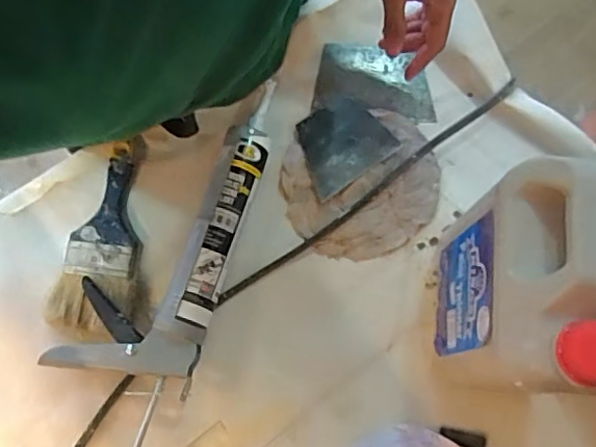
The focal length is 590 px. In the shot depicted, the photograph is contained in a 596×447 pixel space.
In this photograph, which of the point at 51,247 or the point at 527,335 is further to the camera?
the point at 51,247

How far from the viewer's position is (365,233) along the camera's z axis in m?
0.64

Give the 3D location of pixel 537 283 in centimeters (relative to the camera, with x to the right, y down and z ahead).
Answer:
(17.6, 4.4, 43.6)

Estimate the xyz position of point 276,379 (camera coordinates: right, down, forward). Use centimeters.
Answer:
(-2.3, 16.2, 61.2)

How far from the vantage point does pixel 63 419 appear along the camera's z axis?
0.58 m

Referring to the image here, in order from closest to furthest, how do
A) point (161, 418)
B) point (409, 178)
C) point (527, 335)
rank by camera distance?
point (527, 335) → point (161, 418) → point (409, 178)

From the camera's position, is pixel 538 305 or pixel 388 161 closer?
pixel 538 305

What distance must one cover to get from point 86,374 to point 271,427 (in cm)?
19.4

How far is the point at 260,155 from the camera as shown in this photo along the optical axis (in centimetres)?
63.1

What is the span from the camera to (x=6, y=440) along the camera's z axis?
0.57 metres

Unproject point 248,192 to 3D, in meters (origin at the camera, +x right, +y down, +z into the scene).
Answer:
(-0.052, -0.032, 0.615)

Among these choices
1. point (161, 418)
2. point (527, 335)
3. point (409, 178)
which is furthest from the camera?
point (409, 178)

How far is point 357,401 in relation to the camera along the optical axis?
60.7cm

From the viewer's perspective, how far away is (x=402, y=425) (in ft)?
1.95

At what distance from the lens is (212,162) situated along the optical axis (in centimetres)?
64.6

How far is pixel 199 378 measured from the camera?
0.60m

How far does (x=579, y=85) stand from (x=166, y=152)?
124.2 cm

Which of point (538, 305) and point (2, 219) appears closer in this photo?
point (538, 305)

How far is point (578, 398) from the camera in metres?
0.60

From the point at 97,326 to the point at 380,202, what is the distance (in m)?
0.32

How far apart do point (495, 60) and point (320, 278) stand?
321 millimetres

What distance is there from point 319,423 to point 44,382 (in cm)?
27.9

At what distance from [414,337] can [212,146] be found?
0.984 ft
